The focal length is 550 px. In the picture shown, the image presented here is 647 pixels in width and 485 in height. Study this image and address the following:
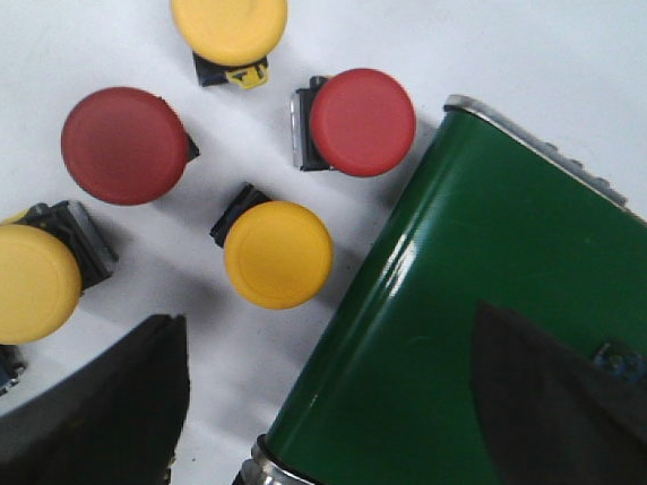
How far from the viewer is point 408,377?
0.216m

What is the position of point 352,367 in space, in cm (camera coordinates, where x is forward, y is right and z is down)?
(21.0, 1.1, 4.7)

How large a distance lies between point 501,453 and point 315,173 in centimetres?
18.2

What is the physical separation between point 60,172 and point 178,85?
64mm

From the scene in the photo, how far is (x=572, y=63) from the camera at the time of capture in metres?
0.287

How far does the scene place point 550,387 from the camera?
0.089m

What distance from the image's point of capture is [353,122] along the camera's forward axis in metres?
0.193

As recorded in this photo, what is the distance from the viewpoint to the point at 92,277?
0.717 feet

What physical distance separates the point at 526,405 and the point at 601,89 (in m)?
0.252

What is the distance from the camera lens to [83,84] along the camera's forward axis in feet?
0.792

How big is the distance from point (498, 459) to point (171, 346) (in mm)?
65

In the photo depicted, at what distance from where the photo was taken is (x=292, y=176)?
0.265m

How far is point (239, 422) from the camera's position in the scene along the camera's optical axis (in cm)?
27.8

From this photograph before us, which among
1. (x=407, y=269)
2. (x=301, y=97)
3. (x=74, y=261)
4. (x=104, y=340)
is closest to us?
(x=74, y=261)

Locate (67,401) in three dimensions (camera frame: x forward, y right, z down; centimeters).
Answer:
(7.9, -3.6, 2.2)

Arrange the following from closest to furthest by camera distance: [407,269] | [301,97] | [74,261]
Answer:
[74,261], [407,269], [301,97]

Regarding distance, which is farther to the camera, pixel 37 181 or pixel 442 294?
pixel 37 181

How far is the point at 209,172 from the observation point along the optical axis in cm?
25.7

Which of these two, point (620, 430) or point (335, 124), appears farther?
point (335, 124)

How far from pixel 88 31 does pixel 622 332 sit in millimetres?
260

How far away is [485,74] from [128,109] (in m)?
0.181

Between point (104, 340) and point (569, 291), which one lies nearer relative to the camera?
point (569, 291)

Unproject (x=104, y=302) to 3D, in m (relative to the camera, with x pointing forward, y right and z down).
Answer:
(0.257, -0.100, 0.027)
